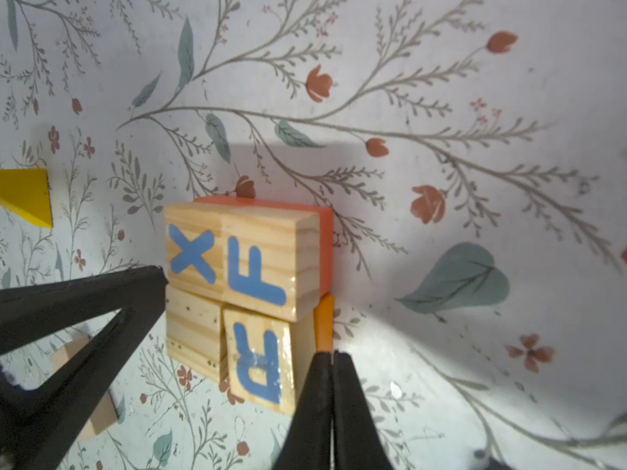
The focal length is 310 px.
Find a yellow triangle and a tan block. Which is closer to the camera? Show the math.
Yellow triangle: at (16, 189), depth ≈ 20.5 cm
Tan block: at (273, 373), depth ≈ 9.7 cm
Comparison: 9.7 < 20.5
Answer: tan block
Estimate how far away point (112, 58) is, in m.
0.169
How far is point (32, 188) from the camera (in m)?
0.212
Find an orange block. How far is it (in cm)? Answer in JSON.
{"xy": [327, 220], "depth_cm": 10.9}
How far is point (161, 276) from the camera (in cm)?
13.2
